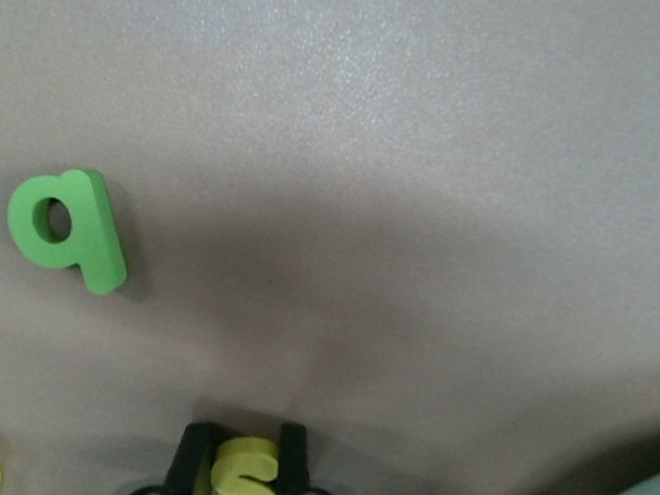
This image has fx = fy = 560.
- the spot at pixel (75, 375) z distance from camera: 0.150m
- the spot at pixel (294, 207) → the spot at pixel (114, 200) length: 0.048m
- camera depth of the spot at pixel (294, 207): 0.145m
- the spot at pixel (500, 257) depth from viewpoint: 0.150m
- estimated 3D distance, the spot at pixel (281, 281) to the spot at pixel (500, 257): 0.058m
- the spot at pixel (281, 281) depth estimate: 0.148m
- depth reading for the spot at pixel (322, 106): 0.141m
- the spot at pixel (584, 92) range from camera: 0.144m
